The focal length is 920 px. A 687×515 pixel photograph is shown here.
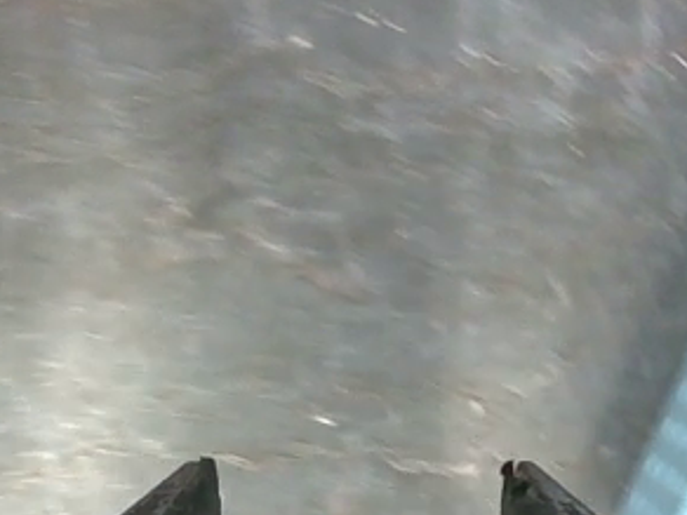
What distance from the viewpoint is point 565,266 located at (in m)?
0.353

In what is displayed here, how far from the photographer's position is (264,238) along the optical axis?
36.0 centimetres

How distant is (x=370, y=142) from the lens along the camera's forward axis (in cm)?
35.8

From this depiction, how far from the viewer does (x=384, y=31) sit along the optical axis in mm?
358

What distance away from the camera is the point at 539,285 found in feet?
1.159

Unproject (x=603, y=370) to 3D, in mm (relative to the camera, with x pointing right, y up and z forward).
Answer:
(101, -44, 351)

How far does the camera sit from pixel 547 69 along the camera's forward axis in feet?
1.163

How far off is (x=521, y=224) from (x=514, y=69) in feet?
0.191

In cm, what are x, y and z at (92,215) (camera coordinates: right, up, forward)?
(-9.7, 1.6, 36.4)

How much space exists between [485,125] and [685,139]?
0.249 feet

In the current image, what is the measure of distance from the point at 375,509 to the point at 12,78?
21.8 centimetres

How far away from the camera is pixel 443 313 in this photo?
355 mm

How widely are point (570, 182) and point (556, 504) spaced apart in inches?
9.87

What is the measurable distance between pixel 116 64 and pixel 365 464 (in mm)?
182

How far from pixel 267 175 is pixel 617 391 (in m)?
0.159

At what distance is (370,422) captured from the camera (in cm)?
35.6

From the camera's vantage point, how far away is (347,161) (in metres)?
0.358

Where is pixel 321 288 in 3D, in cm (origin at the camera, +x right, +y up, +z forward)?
(-0.8, -1.2, 35.8)
